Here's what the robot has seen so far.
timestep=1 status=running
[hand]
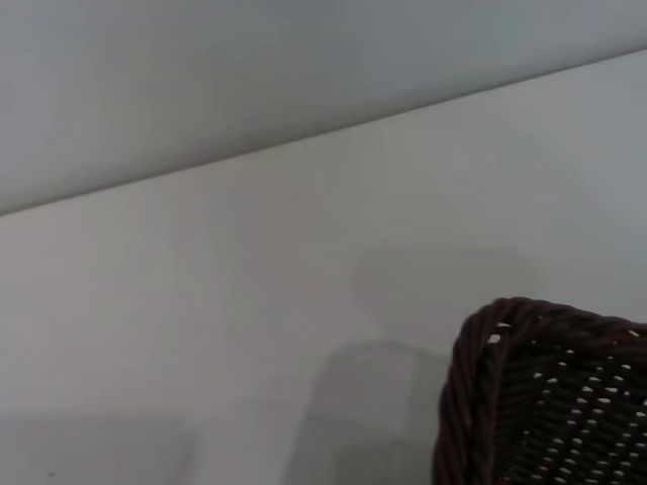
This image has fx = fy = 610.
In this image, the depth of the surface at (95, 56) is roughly 27.1 cm.
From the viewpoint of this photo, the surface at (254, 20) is 29.0 cm away.
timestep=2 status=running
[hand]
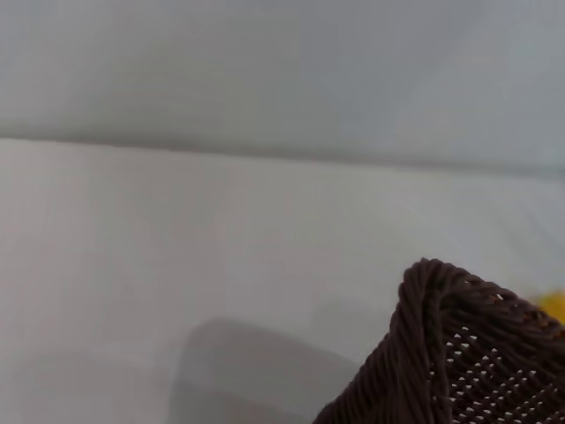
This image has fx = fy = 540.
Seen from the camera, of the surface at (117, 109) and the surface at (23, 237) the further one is the surface at (117, 109).
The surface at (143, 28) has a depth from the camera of 32.3 cm.
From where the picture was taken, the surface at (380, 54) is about 40.6 cm away.
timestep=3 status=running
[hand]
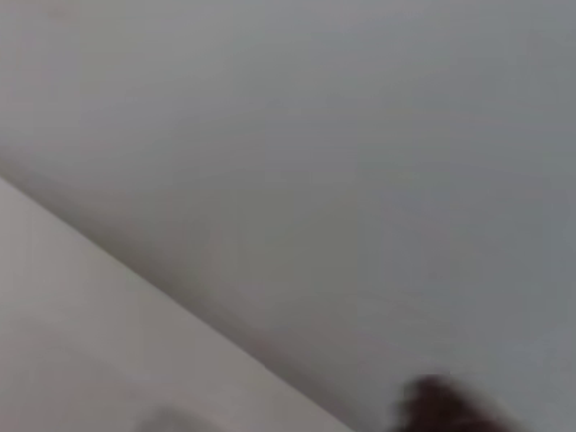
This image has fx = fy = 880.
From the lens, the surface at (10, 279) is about 28.8 cm away.
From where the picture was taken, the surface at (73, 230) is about 33.2 cm away.
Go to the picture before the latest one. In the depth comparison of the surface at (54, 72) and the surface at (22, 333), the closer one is the surface at (22, 333).
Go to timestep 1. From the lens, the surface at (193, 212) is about 32.7 cm away.
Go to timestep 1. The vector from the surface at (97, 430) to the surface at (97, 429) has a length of 0.1 cm.
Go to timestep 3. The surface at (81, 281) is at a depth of 31.7 cm.
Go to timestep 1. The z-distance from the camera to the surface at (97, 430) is 25.4 cm.
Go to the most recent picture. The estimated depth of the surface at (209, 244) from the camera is 35.3 cm.
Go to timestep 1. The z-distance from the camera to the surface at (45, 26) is 24.8 cm.
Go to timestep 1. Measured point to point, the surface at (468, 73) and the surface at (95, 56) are 23.7 cm apart.
